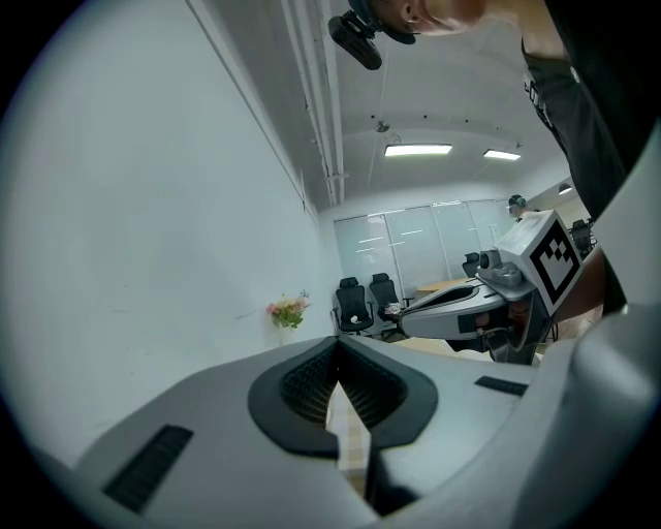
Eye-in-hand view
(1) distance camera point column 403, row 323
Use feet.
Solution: 0.5 ft
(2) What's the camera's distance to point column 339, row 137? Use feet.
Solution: 5.1 ft
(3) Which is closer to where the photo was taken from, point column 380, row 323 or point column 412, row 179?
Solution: point column 380, row 323
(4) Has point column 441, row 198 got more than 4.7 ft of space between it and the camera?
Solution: yes
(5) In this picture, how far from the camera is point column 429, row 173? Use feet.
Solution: 9.9 ft
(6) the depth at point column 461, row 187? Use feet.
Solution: 9.5 ft
